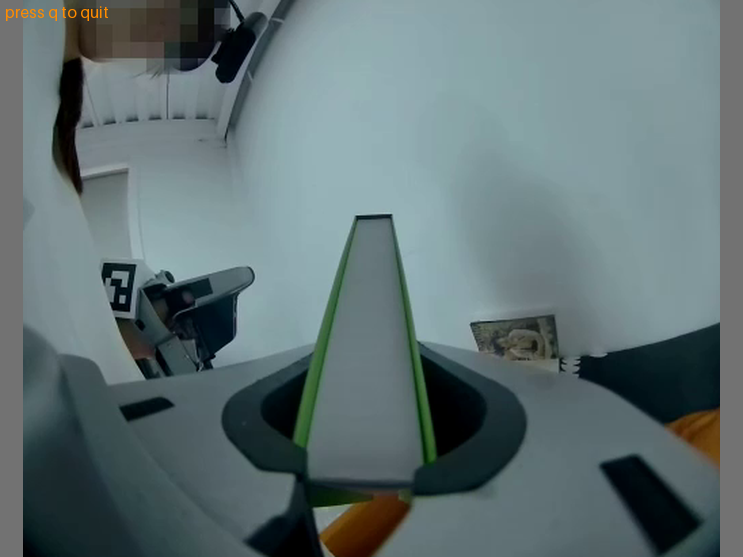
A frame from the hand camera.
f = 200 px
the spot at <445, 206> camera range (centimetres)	51
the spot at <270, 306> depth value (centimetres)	178
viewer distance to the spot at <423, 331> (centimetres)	70
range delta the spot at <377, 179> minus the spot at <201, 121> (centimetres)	-73
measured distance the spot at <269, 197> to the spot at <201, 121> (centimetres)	149
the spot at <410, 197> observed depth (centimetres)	58
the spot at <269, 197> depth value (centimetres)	124
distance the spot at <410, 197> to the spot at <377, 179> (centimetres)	14
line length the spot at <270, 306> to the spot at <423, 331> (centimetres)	154
